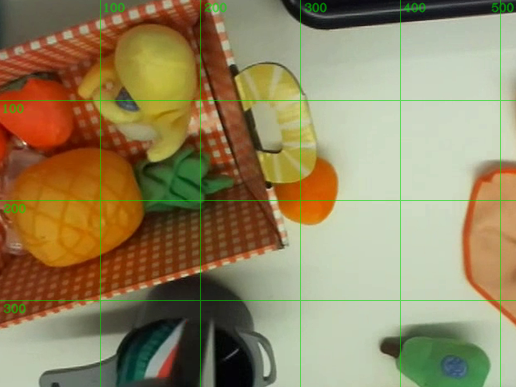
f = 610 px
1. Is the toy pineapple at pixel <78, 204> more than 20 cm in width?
No.
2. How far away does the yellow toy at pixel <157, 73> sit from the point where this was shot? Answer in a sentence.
I'd say 35.9 cm.
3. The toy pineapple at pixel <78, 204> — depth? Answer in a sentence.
It's about 42.1 cm away.
